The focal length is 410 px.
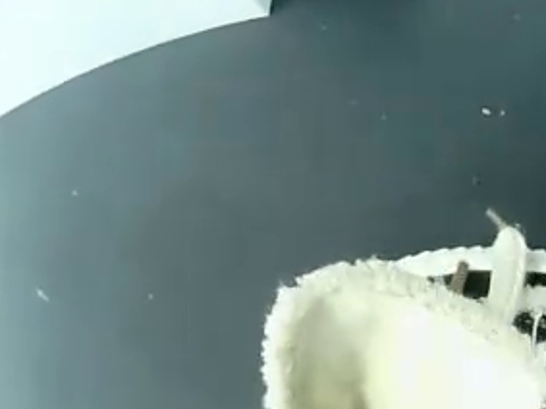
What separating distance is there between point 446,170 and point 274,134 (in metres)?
0.083

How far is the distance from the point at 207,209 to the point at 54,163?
0.155 meters

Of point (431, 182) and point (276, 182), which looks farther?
point (276, 182)

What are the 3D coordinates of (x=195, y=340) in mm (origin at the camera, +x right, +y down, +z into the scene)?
(-40, 66, 194)

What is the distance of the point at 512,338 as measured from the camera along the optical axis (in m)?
0.097

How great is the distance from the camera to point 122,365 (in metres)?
0.213

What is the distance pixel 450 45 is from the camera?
0.575ft

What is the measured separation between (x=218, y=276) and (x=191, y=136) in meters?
0.081

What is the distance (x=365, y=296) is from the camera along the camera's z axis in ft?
0.342

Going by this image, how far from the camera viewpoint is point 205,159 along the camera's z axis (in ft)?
0.706

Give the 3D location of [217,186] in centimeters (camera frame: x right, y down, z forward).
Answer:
(-2.8, -1.0, 20.8)

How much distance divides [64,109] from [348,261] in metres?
0.253

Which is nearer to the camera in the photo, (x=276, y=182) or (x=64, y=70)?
(x=276, y=182)

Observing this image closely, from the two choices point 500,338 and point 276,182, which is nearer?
point 500,338

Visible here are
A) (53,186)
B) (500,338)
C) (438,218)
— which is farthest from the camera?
(53,186)

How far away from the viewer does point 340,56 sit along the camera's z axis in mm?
197

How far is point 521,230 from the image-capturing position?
144mm

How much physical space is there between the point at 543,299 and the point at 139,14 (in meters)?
0.255

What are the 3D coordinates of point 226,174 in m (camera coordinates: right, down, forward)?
(-0.023, -0.016, 0.207)

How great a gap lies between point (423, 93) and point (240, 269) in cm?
11.9

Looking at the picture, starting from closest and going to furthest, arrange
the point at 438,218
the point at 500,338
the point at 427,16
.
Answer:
the point at 500,338 < the point at 438,218 < the point at 427,16

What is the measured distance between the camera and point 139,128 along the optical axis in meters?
0.243

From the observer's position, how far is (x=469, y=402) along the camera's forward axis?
9.8 centimetres
